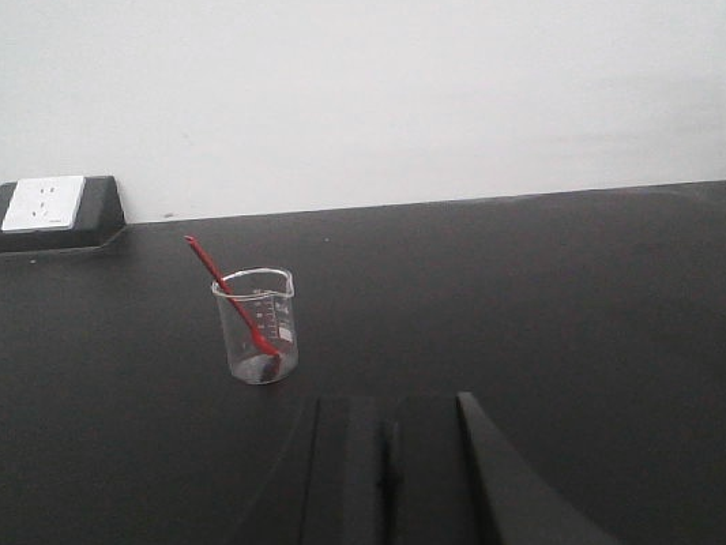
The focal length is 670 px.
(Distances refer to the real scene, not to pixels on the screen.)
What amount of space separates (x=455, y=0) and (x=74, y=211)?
53.4cm

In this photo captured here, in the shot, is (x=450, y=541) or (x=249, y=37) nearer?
(x=450, y=541)

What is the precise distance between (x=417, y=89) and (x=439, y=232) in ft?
0.650

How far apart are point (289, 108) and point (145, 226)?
0.250m

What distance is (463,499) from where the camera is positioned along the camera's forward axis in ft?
0.306

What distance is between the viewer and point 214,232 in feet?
2.818

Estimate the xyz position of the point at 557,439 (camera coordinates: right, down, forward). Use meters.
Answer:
(0.119, 0.102, 0.410)

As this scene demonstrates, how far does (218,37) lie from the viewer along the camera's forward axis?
0.826 meters

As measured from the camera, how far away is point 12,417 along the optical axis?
19.31 inches

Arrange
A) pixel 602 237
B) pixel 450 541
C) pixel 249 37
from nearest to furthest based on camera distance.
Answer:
1. pixel 450 541
2. pixel 602 237
3. pixel 249 37

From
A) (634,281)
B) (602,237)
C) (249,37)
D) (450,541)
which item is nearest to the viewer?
(450,541)

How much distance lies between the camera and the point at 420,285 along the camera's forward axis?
64.6 centimetres

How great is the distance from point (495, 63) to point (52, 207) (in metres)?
0.581

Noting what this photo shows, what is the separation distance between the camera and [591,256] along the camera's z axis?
0.680 metres

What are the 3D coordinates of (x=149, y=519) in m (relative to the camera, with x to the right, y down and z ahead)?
(-0.117, 0.135, 0.377)

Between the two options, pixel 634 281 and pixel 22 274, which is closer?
pixel 634 281

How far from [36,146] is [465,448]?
0.908m

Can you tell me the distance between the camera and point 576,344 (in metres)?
0.518

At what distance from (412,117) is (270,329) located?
46.5cm

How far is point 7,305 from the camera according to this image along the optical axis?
689 mm

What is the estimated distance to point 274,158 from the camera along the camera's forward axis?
888mm

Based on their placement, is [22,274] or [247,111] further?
[247,111]

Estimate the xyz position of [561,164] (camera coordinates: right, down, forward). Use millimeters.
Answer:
(266, -146, 894)
